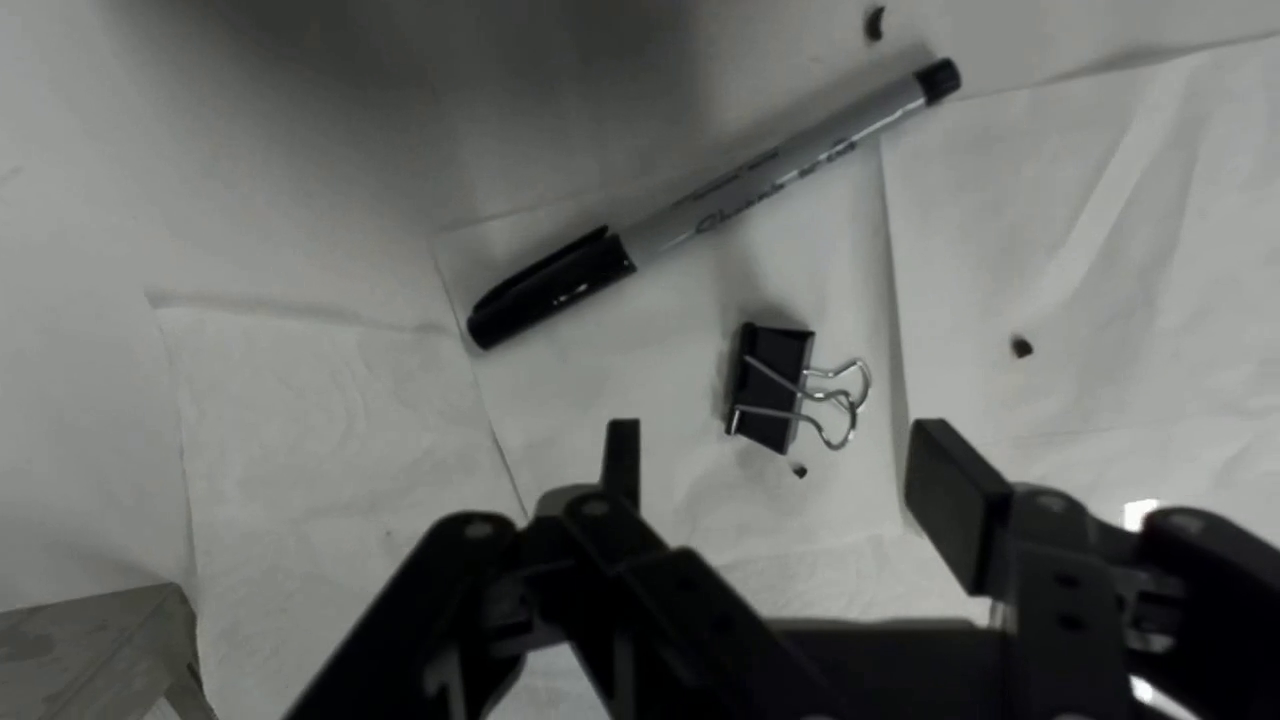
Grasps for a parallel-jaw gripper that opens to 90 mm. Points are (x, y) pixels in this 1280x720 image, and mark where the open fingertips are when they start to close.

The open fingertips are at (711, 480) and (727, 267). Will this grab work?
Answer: No

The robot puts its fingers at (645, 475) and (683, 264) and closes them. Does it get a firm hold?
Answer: No

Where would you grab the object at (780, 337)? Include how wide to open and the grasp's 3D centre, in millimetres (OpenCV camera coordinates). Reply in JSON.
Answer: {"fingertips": [[751, 478], [798, 279]], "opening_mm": 63, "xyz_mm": [37, 6, 211]}

